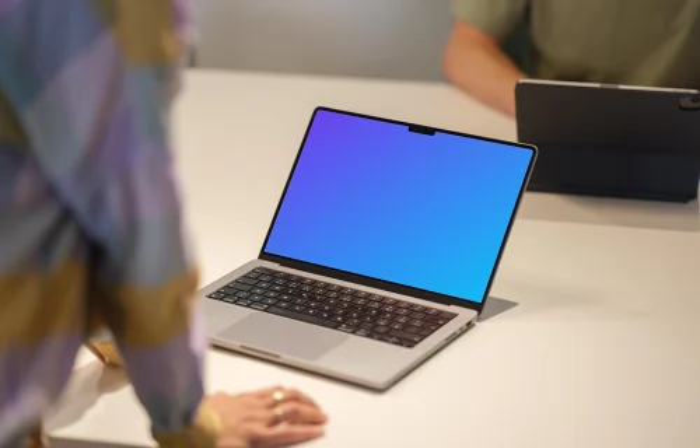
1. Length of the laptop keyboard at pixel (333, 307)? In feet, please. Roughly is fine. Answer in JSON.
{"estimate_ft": 1}
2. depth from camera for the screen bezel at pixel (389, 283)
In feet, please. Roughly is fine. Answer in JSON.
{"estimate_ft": 6}
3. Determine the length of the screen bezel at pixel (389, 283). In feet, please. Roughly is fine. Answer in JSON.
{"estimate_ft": 1}
